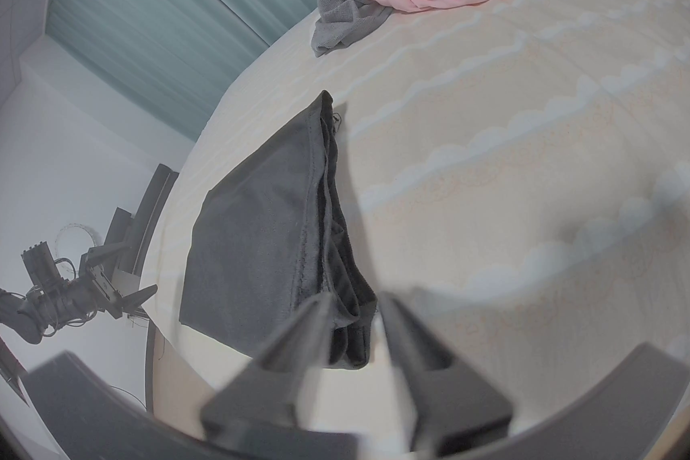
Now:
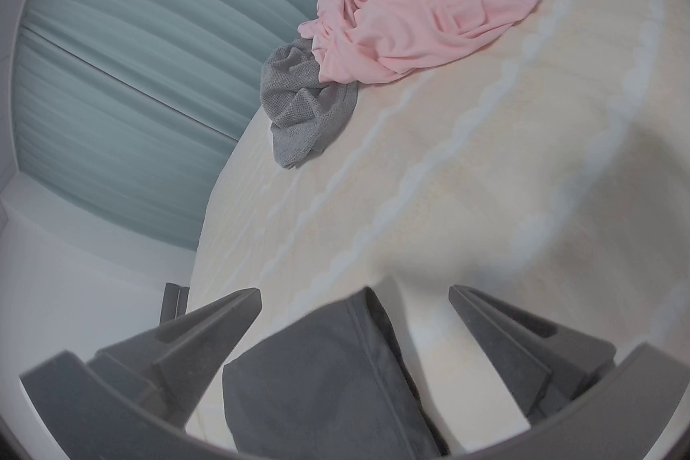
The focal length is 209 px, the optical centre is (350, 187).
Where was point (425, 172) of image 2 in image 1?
[404, 53]
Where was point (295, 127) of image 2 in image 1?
[335, 24]
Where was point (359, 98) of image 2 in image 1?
[388, 19]
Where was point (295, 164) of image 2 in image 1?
[325, 50]
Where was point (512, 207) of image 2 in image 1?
[439, 66]
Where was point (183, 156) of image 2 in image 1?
[212, 46]
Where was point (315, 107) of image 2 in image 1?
[355, 12]
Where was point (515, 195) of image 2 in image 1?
[443, 62]
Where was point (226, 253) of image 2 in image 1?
[238, 118]
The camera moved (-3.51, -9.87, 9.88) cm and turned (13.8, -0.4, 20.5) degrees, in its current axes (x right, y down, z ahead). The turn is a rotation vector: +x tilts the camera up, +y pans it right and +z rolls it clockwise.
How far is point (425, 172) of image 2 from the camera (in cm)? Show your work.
Same point in image 1: (404, 53)
Lens distortion: too large to triangulate
Estimated depth ≈ 13.5 cm
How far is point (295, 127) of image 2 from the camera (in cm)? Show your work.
Same point in image 1: (335, 24)
Lens distortion: too large to triangulate
Estimated depth ≈ 25.9 cm
